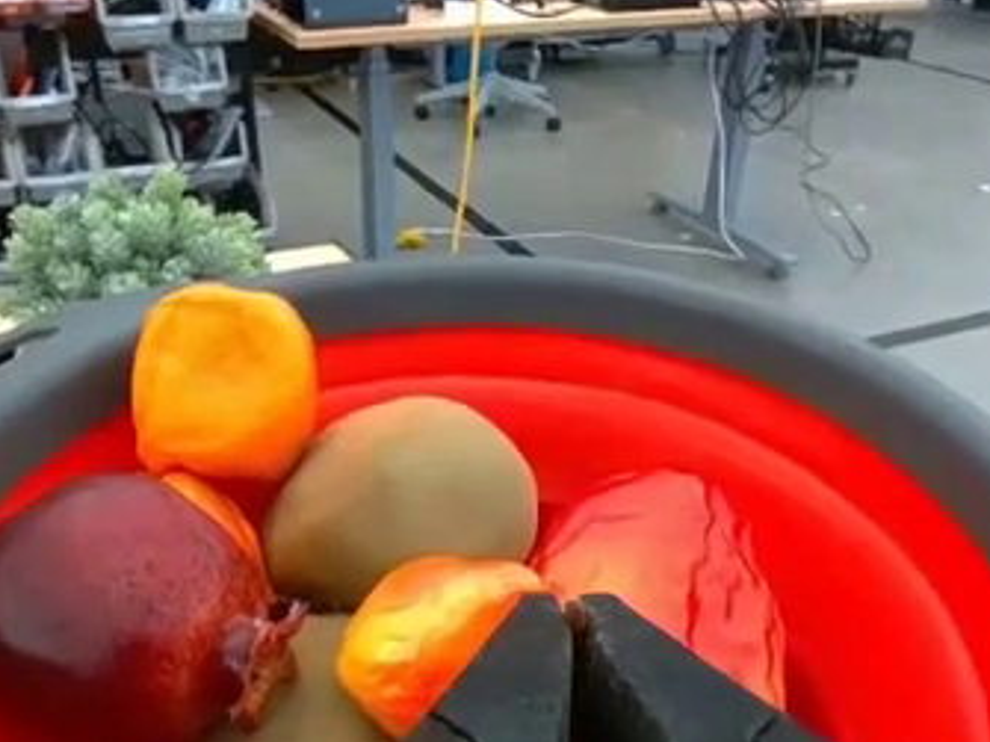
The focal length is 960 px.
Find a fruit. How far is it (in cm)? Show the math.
Pixel: (122, 622)
Endpoints: (43, 731), (204, 516)
Size in pixels = √((204 − 43)² + (731 − 516)²) = 269 px
True size ≈ 3.9 cm
Depth = focal length × true size / size in pixels = 960 × 3.9 / 269 = 13.9 cm
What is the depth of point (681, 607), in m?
0.167
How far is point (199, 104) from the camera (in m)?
2.044
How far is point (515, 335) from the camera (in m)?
0.241
